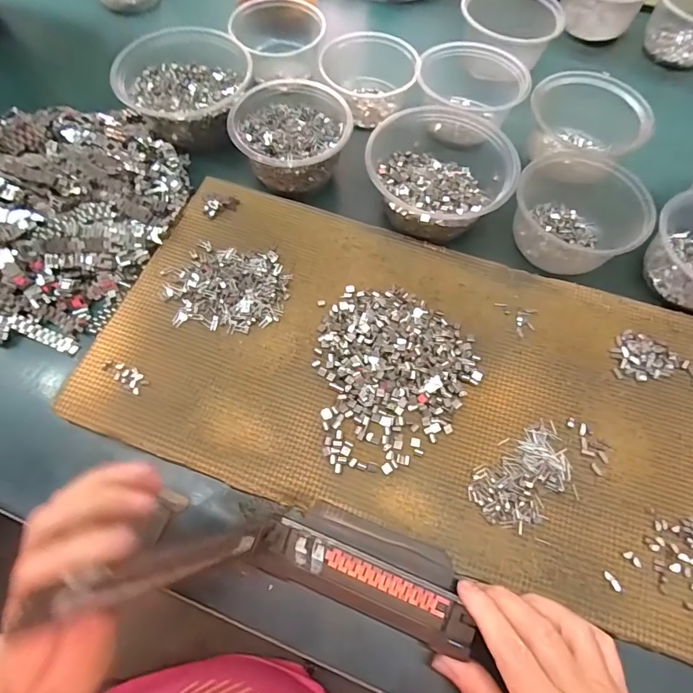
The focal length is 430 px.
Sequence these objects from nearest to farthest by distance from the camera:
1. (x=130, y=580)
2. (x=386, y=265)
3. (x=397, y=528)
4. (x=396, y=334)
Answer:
(x=130, y=580) → (x=397, y=528) → (x=396, y=334) → (x=386, y=265)

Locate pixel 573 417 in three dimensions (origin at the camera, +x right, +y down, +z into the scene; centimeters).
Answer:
(18.0, 5.7, 34.1)

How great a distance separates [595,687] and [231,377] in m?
0.302

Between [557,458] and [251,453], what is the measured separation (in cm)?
23.2

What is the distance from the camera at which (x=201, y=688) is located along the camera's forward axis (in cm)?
33.0

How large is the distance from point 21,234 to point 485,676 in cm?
47.0

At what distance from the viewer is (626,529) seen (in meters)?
0.307

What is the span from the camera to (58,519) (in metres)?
0.206

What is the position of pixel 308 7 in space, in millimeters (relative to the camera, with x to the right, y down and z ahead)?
(-43, -381, 483)

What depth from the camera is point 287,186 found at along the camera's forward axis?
16.45 inches

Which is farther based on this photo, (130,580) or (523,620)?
(523,620)

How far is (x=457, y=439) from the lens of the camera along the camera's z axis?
13.10 inches

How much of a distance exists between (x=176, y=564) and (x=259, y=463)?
0.340ft

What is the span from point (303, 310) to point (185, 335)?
10.3 cm

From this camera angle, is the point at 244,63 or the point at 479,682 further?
the point at 244,63

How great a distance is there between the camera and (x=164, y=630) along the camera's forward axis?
0.377 metres

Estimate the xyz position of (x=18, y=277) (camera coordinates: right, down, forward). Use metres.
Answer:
(-0.276, -0.058, 0.361)

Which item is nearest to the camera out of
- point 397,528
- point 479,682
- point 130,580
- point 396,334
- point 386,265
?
point 130,580

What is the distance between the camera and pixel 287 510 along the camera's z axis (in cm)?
31.4

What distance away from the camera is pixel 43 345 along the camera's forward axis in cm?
36.5

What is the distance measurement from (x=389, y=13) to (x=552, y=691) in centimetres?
72.6

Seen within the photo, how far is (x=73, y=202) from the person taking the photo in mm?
378

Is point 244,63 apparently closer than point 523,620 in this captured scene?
No
